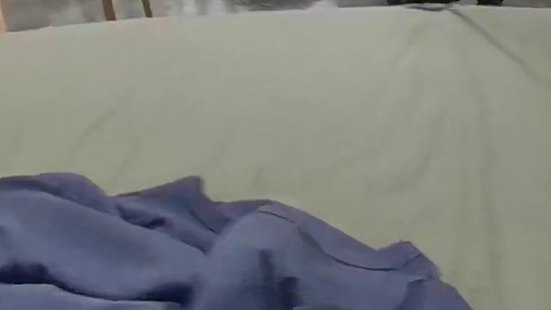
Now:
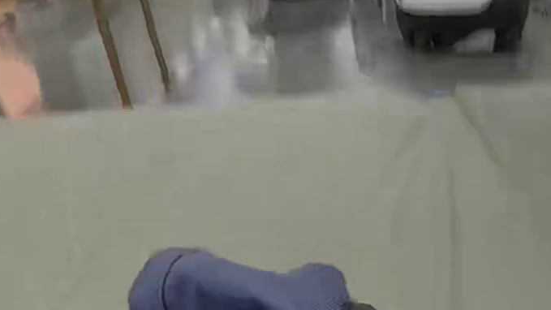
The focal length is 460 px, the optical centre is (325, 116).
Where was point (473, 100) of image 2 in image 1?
[471, 13]
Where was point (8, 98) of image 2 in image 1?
out of view
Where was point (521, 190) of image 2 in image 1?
[526, 66]
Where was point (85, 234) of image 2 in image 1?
[102, 98]
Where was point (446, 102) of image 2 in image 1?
[446, 13]
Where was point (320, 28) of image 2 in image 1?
[305, 0]
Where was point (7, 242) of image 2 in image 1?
[17, 110]
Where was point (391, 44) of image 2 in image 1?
hidden
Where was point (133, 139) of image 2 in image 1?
[145, 38]
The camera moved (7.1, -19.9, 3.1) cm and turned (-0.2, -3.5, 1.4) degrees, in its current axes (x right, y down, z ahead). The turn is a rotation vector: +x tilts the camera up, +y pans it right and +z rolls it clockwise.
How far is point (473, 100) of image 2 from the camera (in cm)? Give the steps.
Match in image 1: (471, 13)
Lens distortion: too large to triangulate
Depth by eye ≈ 91.3 cm
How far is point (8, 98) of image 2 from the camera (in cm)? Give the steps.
Match in image 1: out of view, so can't triangulate
Depth by eye ≈ 255.6 cm
